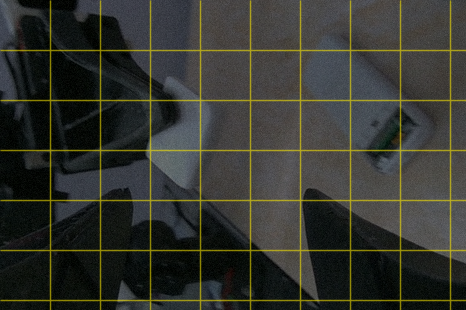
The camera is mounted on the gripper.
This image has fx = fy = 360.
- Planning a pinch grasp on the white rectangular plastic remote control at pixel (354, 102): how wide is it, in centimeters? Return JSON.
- {"estimate_cm": 5.3}
